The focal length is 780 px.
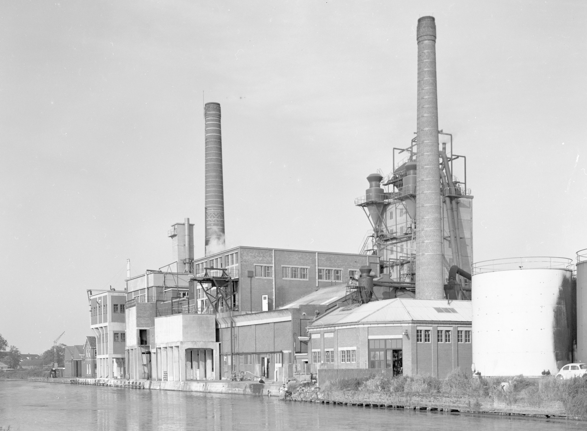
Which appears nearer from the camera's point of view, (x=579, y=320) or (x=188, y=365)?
(x=579, y=320)

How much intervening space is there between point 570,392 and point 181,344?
134ft

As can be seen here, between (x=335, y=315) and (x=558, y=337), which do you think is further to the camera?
(x=335, y=315)

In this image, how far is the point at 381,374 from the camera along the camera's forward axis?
146 ft

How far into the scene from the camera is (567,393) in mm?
32750

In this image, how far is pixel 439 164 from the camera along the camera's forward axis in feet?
230

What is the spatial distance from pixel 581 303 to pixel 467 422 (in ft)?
39.9

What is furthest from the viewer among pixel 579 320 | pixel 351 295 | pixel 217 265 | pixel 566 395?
pixel 217 265

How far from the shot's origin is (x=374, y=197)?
258ft

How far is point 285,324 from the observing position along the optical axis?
5956 cm

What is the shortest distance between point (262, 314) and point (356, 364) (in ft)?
44.2

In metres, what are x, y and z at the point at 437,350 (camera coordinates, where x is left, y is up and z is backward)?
(-9.18, -8.57, -49.53)

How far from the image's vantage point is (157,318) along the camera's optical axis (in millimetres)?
72188

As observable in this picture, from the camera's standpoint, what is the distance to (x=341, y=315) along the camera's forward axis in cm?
5469

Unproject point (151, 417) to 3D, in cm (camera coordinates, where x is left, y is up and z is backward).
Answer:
(701, -995, -3838)

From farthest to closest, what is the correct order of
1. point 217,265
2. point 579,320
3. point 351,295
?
point 217,265, point 351,295, point 579,320

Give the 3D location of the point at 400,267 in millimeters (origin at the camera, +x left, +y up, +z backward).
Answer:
(-10198, -4980, -74375)

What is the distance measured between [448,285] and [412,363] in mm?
14465

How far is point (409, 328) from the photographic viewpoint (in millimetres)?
48938

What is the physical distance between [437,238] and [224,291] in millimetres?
21520

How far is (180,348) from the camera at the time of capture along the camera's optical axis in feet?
220

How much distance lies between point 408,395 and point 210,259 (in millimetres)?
37010
